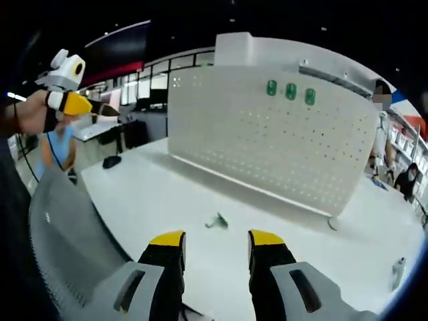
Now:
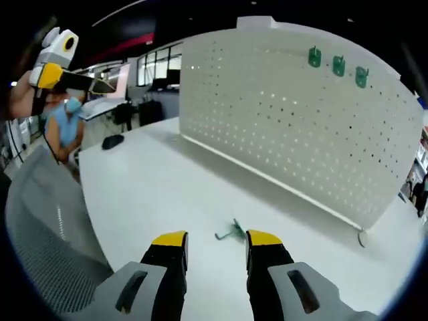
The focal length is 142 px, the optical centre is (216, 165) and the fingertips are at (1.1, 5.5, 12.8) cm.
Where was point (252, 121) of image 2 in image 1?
[228, 141]
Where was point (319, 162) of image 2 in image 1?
[287, 168]
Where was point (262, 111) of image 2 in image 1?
[236, 132]
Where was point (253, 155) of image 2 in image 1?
[230, 167]
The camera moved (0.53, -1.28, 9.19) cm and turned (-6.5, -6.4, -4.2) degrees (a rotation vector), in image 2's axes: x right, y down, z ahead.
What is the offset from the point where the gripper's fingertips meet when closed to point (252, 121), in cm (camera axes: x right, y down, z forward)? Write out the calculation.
Match in image 1: (228, 141)
Lens distortion: small
Corrected for the turn = (228, 141) rotated by (6.5, 6.4, 4.2) degrees = (247, 125)
Parallax in x = 247 − 252 = -5 px, too small to triangulate
Estimated depth ≈ 32.0 cm
Right of the camera ≈ 8.6 cm
Down from the camera ≈ -10.6 cm
From the fingertips = (right, down, depth) − fingertips = (8.6, -10.6, 32.0) − (1.1, 5.5, 12.8) = (7.5, -16.1, 19.2) cm
Is that point where the fingertips would close? no
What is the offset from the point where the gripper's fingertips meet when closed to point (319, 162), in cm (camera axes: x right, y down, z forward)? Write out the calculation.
Match in image 1: (287, 168)
Lens distortion: too large to triangulate
Estimated depth ≈ 24.7 cm
Right of the camera ≈ 22.3 cm
Down from the camera ≈ -0.8 cm
From the fingertips = (right, down, depth) − fingertips = (22.3, -0.8, 24.7) − (1.1, 5.5, 12.8) = (21.2, -6.3, 11.9) cm
Is that point where the fingertips would close? no
